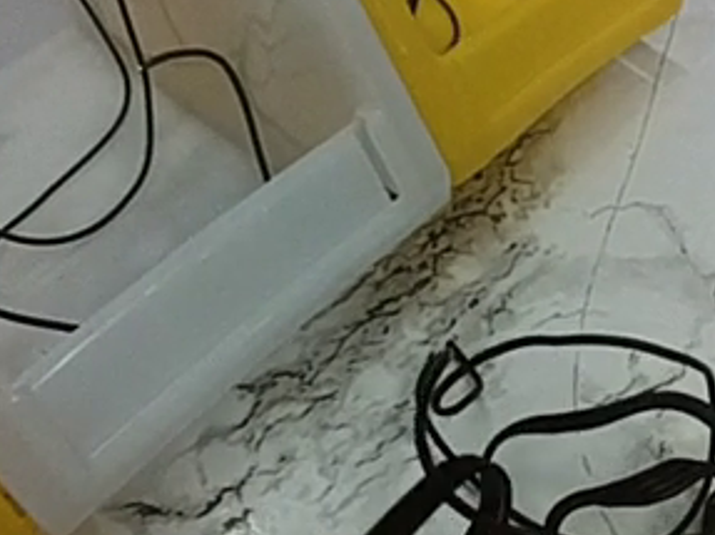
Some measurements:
pixel [427, 267] depth from viewpoint: 22.1 cm
camera depth of pixel [140, 449]: 15.9 cm
pixel [359, 501] distance from lens: 18.2 cm
pixel [359, 501] to pixel [125, 36] straight line: 16.7 cm
